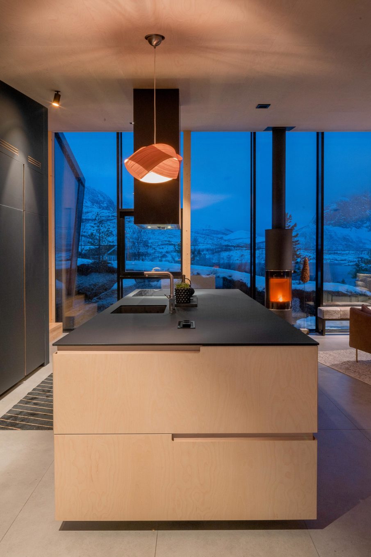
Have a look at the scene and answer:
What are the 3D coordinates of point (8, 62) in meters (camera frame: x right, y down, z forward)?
(-1.55, -1.89, 3.42)

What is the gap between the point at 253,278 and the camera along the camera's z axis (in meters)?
6.25

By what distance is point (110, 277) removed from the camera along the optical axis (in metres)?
6.21

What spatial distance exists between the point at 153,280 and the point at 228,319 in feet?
12.5

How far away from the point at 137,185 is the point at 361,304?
170 inches

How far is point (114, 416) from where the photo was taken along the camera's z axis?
1736 mm

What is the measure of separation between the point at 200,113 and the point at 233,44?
178 cm

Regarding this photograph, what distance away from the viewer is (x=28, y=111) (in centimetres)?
402

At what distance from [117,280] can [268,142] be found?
3278 millimetres

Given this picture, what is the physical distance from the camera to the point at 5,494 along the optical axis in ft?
6.83

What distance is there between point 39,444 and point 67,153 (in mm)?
4808

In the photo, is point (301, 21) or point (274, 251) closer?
point (301, 21)

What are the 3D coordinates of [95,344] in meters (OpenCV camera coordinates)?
(-0.40, 0.29, 1.72)

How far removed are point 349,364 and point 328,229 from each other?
2.48m

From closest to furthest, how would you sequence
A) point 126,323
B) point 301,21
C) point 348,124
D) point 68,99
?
point 126,323, point 301,21, point 68,99, point 348,124

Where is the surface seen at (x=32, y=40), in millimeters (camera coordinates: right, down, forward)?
(-1207, -1871, 3076)

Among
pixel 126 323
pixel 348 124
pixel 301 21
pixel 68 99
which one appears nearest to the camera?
pixel 126 323

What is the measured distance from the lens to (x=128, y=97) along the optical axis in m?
4.30

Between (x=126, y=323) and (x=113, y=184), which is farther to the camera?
(x=113, y=184)

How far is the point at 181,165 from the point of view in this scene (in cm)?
584

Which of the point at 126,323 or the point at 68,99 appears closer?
the point at 126,323

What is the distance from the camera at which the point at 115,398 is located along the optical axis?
5.70 feet

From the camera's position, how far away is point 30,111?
405 cm
